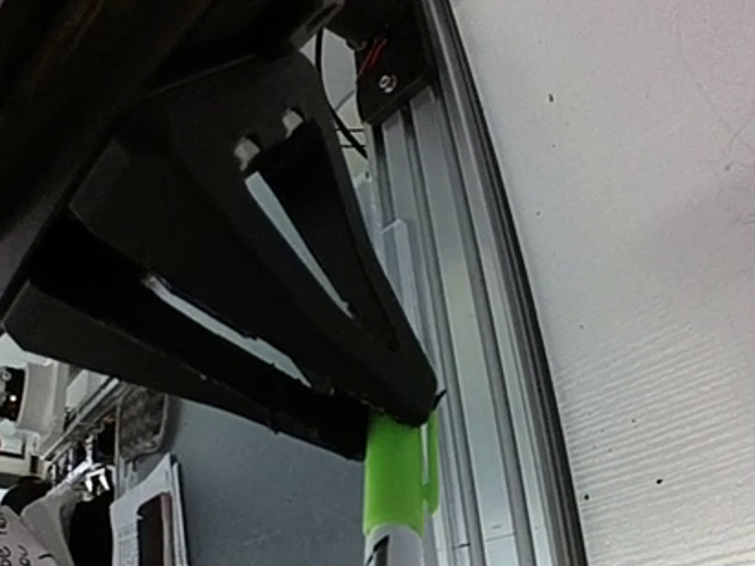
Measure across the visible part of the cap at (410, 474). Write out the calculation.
Physical span ≈ 1.5 cm
Endpoints: (364, 474), (438, 474)
Span in pixels = 438 − 364 = 74 px
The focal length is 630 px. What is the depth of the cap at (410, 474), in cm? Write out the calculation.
Depth = focal length × physical span / span in pixels = 630 × 1.5 / 74 = 12.8 cm
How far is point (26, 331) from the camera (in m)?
0.101
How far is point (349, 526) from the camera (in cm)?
38.0
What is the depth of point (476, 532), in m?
0.311
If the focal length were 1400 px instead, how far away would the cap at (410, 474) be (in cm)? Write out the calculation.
Depth = focal length × physical span / span in pixels = 1400 × 1.5 / 74 = 28.4 cm
